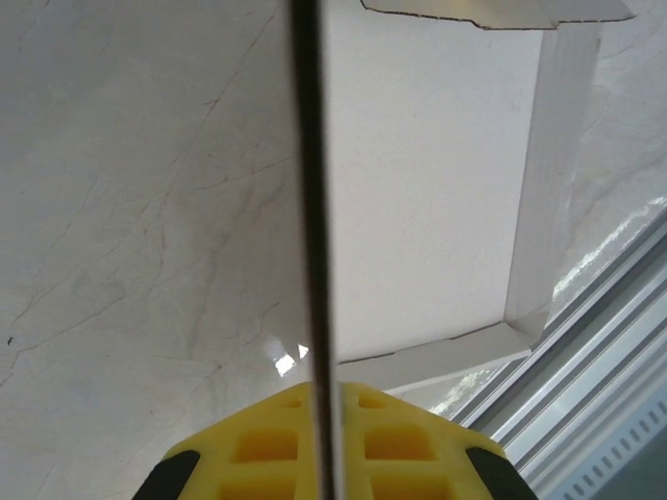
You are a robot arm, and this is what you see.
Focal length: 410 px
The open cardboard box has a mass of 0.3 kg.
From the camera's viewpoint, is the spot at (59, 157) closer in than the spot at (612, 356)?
yes
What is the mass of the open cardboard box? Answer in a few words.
0.3 kg
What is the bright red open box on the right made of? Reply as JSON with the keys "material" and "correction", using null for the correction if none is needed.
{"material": "cardboard", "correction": "The open box is white, not bright red."}
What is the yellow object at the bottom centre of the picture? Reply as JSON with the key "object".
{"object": "gripper fingers"}
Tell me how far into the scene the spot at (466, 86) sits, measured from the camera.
~223 mm
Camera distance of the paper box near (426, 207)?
~235 mm
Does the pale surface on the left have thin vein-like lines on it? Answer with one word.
Yes
